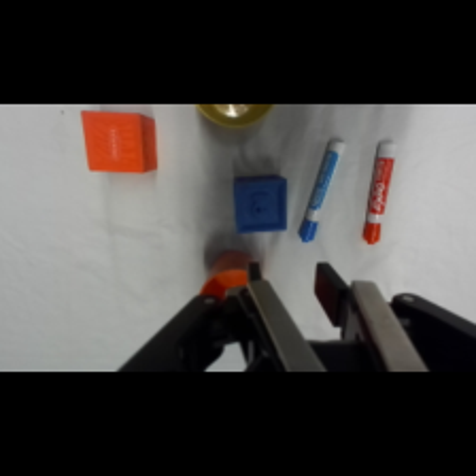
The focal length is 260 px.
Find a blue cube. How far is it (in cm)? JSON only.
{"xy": [260, 202], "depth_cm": 28.3}
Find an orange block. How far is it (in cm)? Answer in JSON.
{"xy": [115, 141], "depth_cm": 25.7}
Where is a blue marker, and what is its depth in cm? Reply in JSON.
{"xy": [334, 151], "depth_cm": 30.3}
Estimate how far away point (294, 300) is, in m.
0.38
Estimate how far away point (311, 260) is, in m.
0.36
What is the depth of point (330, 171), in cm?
30.8
